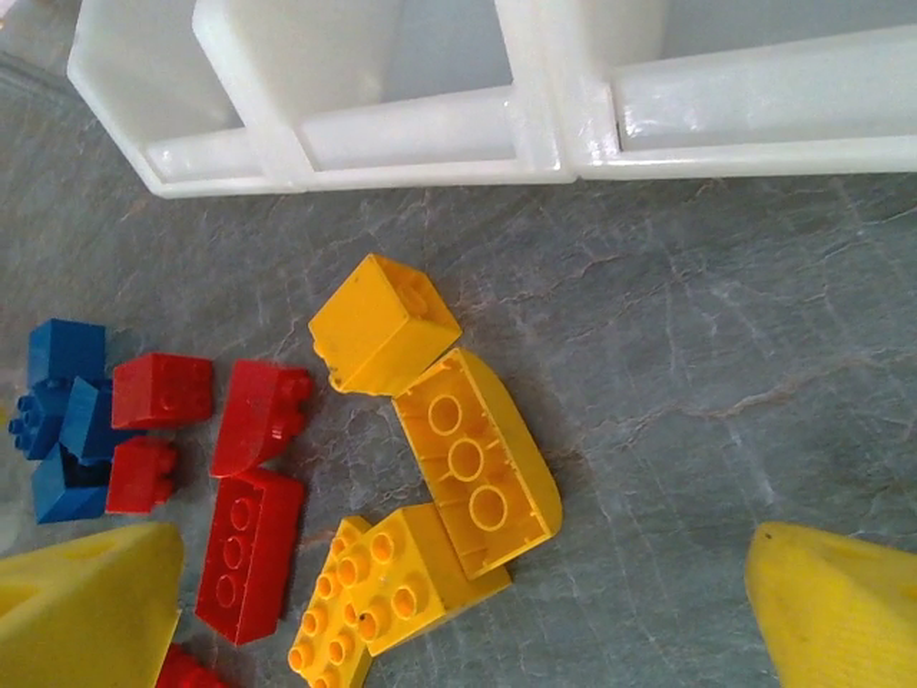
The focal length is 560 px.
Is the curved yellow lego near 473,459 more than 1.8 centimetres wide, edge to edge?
Yep.
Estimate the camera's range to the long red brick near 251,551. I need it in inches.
9.0 inches.
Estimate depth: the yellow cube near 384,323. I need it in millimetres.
187 millimetres.
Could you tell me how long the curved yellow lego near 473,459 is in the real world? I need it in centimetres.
6.3 centimetres.
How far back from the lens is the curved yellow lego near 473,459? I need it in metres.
0.175 metres.
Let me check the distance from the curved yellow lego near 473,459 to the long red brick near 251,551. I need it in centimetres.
11.6 centimetres.
